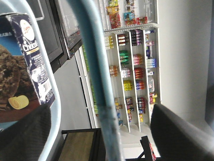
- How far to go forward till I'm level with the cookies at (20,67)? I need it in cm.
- 8.1 cm ahead.
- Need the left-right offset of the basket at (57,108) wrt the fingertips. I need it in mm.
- About 73 mm left.
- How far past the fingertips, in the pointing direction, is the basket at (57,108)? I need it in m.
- I'd say 0.136 m.
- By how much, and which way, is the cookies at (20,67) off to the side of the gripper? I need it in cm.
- About 9.3 cm left.
